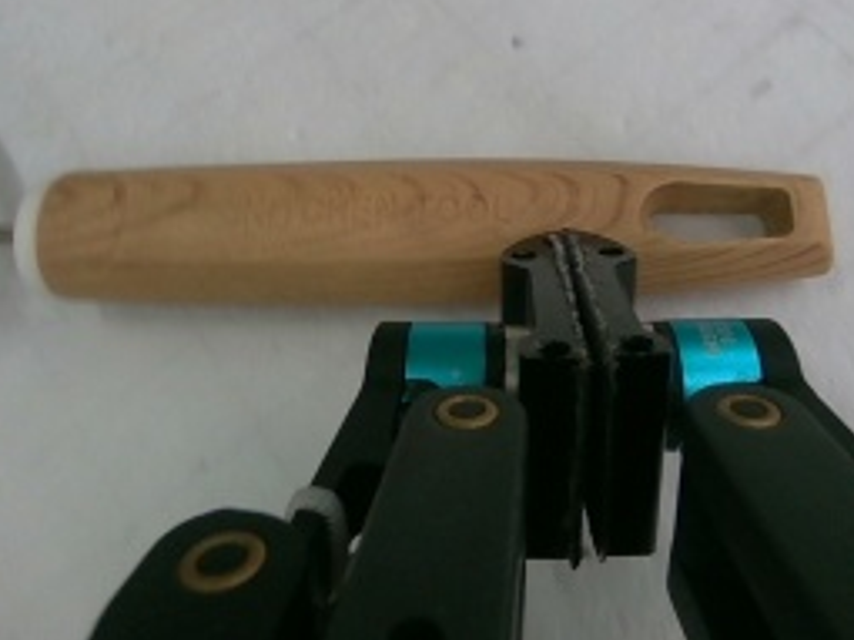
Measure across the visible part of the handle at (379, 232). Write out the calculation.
Physical size ≈ 12.2 cm
Endpoints: (21, 232), (828, 232)
Size in the image = 828 - 21 = 807 px
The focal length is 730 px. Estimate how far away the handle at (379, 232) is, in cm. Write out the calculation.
Distance = focal length * physical size / size in the image = 730 * 12.2 / 807 = 11.0 cm
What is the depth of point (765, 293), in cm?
11.2
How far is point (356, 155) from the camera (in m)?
0.13
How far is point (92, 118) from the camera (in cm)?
13.7
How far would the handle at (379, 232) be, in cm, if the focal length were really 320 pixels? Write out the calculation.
Distance = focal length * physical size / size in the image = 320 * 12.2 / 807 = 4.8 cm
